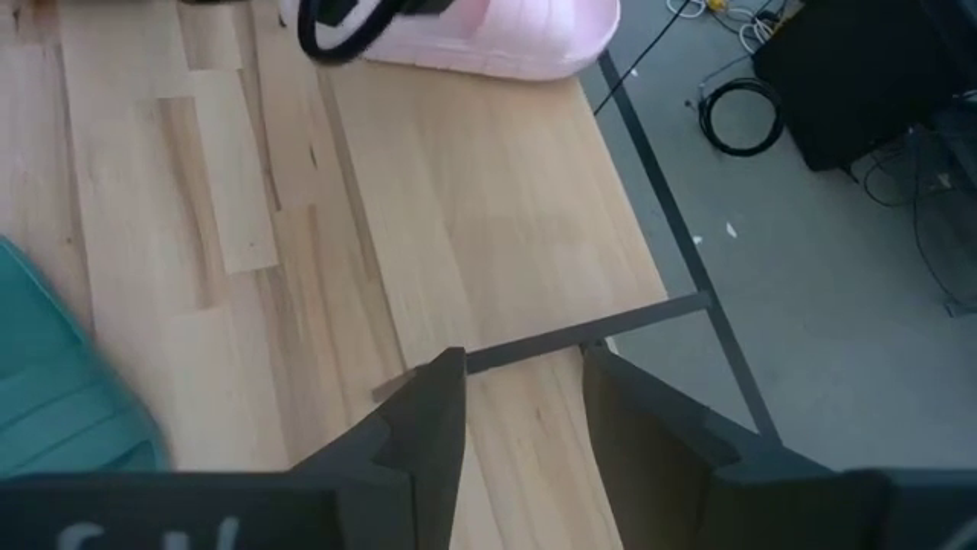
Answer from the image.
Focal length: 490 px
Q1. To lose sight of the teal slide at (77,422) as quickly as possible by panning, which way should the camera go, left or right? Return JSON.
A1. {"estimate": "right"}

Q2. Held up as a printed transparency and seen from its printed side, which side of the teal slide at (77,422) would the pink slide at (510,38) be on, left or right? Return JSON.
A2. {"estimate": "right"}

Q3. Suppose the image is mirrored top-to-bottom; is the teal slide at (77,422) then positioned lower in it than the pink slide at (510,38)? Return JSON.
A3. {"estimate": "no"}

